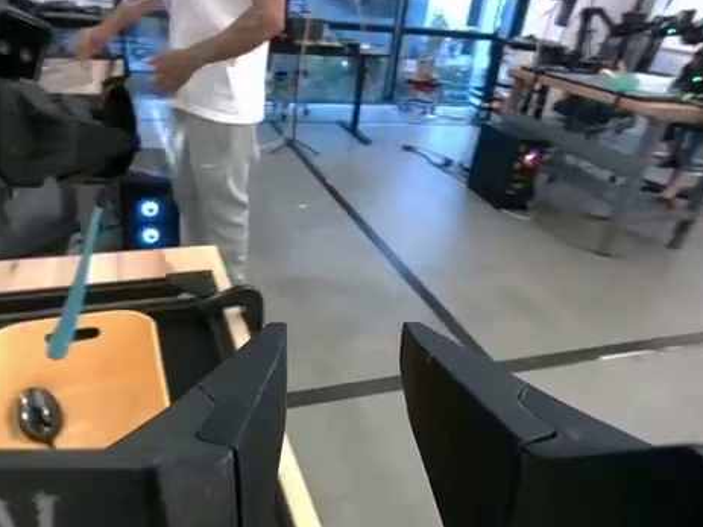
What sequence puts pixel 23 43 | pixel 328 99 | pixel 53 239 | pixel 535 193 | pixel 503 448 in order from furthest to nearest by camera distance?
pixel 328 99 > pixel 535 193 > pixel 53 239 > pixel 23 43 > pixel 503 448

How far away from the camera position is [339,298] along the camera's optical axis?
7.268ft

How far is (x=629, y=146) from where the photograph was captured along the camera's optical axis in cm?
305.3

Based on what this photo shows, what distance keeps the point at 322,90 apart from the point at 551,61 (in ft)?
6.453

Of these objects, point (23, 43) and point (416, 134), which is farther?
point (416, 134)

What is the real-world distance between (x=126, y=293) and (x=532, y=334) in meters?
1.886

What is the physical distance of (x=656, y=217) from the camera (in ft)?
10.258

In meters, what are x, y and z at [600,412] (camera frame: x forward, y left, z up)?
(1.773, -0.855, -0.514)

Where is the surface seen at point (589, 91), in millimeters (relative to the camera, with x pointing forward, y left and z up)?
(2883, -1334, 965)

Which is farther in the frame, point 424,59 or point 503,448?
point 424,59

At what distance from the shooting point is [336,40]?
434.8 centimetres

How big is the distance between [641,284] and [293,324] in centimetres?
184.0

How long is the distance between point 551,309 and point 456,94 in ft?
11.368

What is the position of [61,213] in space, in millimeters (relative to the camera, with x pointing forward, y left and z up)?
(2321, 1436, 249)

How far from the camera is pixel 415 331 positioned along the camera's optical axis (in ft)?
0.332

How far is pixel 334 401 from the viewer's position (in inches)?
65.09

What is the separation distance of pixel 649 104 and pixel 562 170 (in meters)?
0.867

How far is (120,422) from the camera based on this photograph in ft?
1.400

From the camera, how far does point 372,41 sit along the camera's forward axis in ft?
15.639

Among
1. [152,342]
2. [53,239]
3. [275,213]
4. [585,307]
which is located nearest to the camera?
[152,342]

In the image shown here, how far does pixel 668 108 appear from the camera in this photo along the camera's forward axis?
8.361 feet

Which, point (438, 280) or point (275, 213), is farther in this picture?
point (275, 213)

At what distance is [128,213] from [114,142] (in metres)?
1.740
